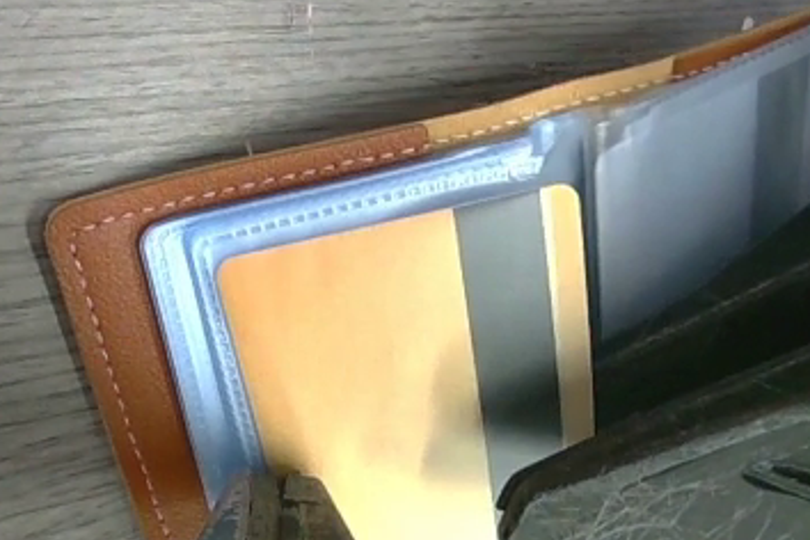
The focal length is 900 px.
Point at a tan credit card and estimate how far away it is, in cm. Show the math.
Pixel: (415, 348)
Opposite edges: (270, 462), (589, 390)
Span in the image = √((589 - 270)² + (462 - 390)²) = 327 px
Physical span ≈ 5.6 cm
Distance = focal length × physical span / span in the image = 900 × 5.6 / 327 = 15.4 cm
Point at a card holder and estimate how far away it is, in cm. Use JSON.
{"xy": [94, 232], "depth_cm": 12.8}
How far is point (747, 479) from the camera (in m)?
0.128
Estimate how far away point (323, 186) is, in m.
0.133
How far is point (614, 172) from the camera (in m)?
0.146
